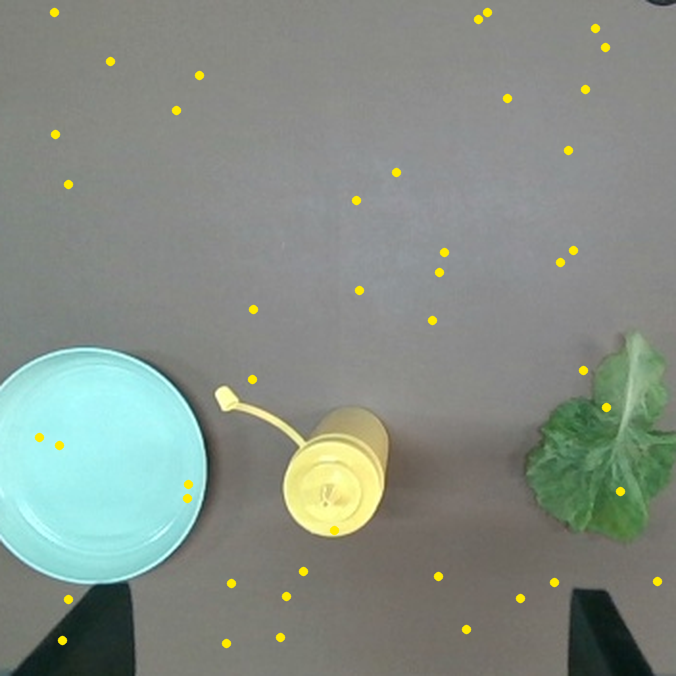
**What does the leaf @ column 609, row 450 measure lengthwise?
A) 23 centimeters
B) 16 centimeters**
B)

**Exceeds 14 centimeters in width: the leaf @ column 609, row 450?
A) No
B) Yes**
A)

